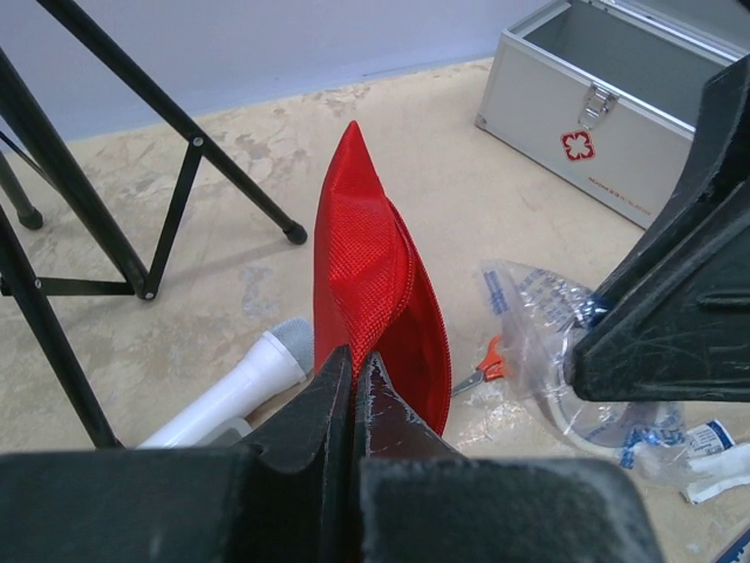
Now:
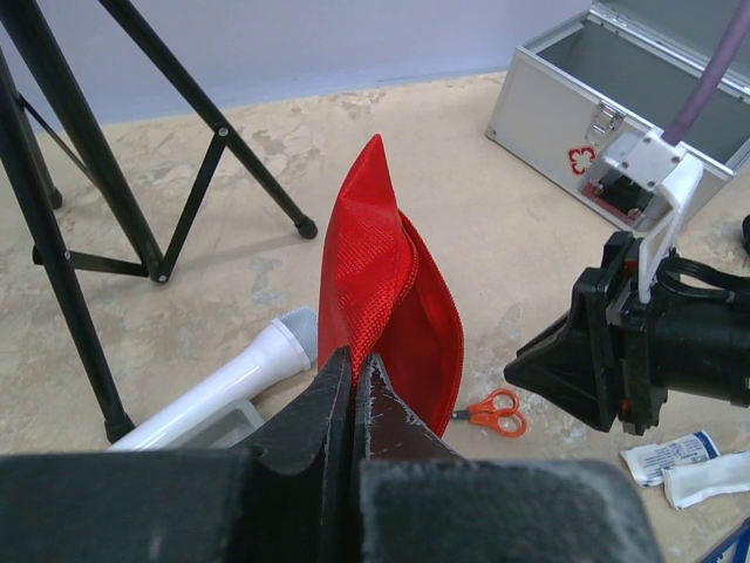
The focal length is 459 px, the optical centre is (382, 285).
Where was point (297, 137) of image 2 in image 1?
[281, 139]
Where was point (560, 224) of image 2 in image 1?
[557, 213]
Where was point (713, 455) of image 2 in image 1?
[727, 445]
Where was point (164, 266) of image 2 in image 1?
[150, 283]
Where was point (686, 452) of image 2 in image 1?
[699, 443]
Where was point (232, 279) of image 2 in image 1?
[222, 291]
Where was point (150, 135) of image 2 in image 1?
[130, 146]
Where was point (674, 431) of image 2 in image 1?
[687, 421]
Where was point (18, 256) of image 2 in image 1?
out of view
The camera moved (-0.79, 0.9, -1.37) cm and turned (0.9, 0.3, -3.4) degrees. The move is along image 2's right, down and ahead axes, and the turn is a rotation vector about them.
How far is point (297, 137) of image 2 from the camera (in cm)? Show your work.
Match in image 1: (281, 139)
Lens distortion: small
With the camera's turn undone = (281, 139) rotated by (-0.9, -0.3, 3.4) degrees = (288, 141)
Parallax in x = 288 - 297 = -9 px, too small to triangulate
Depth: about 54.4 cm
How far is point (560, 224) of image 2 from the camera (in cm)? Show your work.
Match in image 1: (557, 213)
Lens distortion: small
With the camera's turn undone = (557, 213) rotated by (-0.9, -0.3, 3.4) degrees = (558, 231)
Parallax in y = 231 - 224 = 7 px, too small to triangulate
Depth: about 51.4 cm
